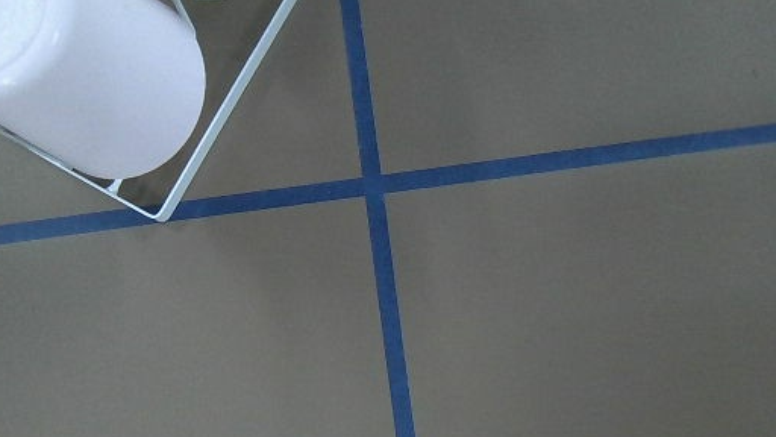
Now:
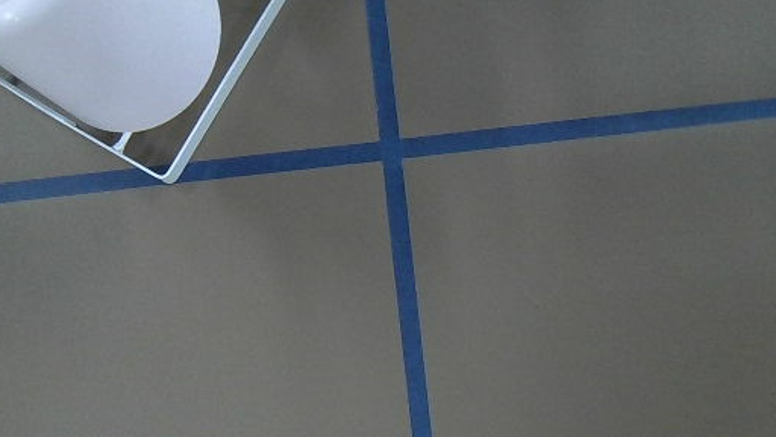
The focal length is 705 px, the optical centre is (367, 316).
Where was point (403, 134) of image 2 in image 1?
[385, 170]
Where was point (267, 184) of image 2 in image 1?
[255, 220]
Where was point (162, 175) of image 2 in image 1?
[155, 214]
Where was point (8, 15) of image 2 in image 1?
[4, 81]
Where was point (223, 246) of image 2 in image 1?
[214, 281]
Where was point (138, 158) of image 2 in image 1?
[131, 199]
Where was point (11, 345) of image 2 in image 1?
[12, 379]
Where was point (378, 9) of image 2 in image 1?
[357, 53]
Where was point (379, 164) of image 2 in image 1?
[362, 199]
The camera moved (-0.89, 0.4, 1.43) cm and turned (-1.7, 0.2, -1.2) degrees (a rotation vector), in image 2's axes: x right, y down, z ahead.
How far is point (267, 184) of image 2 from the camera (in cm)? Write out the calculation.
Match in image 1: (255, 220)
Lens distortion: small
With the camera's turn undone = (255, 220) rotated by (1.7, -0.2, 1.2) degrees = (254, 196)
Parallax in x = 254 - 267 = -13 px
Pixels from centre = 254 - 367 = -113 px
Depth = (focal length * move right - pixels from centre * move ahead) / parallax = (705 * (-0.89) - (-113) * 1.43) / (-13) = (-627.45 - (-161.59)) / (-13) = -465.86 / (-13) = 35.8 cm
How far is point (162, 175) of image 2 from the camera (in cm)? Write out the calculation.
Match in image 1: (155, 214)
Lens distortion: small
With the camera's turn undone = (155, 214) rotated by (1.7, -0.2, 1.2) degrees = (154, 188)
Parallax in y = 188 - 175 = 13 px
Pixels from centre = 188 - 316 = -128 px
Depth = (focal length * move down - pixels from centre * move ahead) / parallax = (705 * 0.4 - (-128) * 1.43) / 13 = (282 - (-183.04)) / 13 = 465.04 / 13 = 35.8 cm
